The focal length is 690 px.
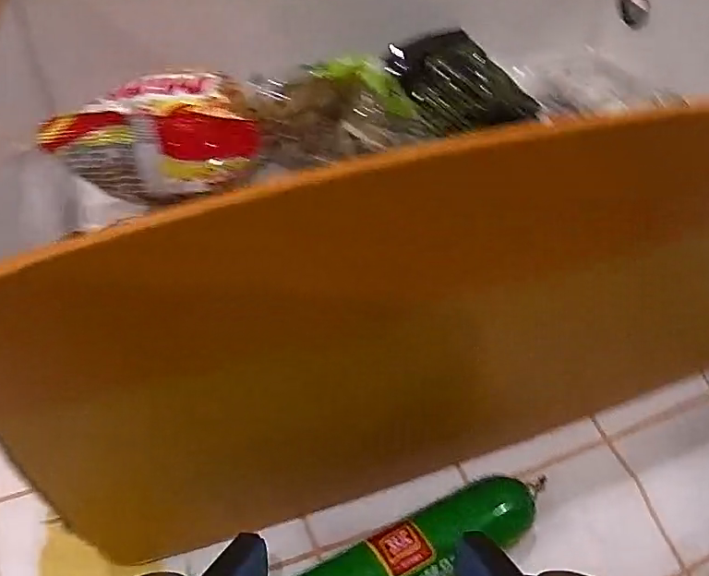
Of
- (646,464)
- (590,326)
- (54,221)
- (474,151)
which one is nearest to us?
(474,151)

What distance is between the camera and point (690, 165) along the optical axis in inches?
5.21

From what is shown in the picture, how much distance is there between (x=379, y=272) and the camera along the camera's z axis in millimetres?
125

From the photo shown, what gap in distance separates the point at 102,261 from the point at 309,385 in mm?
56

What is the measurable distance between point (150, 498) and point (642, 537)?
5.39 inches

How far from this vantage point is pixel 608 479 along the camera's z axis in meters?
0.191

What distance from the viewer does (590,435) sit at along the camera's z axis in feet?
0.662

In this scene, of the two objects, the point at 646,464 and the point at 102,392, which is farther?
the point at 646,464

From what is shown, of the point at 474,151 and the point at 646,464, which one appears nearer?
the point at 474,151

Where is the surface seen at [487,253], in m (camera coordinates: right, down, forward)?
(0.026, -0.007, 0.132)

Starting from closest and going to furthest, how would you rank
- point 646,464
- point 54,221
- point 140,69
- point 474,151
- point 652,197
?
point 474,151
point 652,197
point 646,464
point 54,221
point 140,69

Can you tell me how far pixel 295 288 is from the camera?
0.121 meters

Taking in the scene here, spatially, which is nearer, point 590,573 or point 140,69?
point 590,573

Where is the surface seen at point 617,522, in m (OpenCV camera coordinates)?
(0.077, 0.067, 0.182)

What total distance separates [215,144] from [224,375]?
12.0 centimetres

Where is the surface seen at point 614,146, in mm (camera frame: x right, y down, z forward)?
(48, -28, 122)

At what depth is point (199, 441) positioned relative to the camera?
144mm

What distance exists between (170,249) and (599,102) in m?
0.245

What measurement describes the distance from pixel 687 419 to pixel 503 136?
140mm

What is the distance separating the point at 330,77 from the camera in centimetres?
24.6

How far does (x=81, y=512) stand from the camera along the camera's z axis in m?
0.150

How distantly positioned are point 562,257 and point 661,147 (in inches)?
1.24

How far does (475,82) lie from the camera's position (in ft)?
0.959
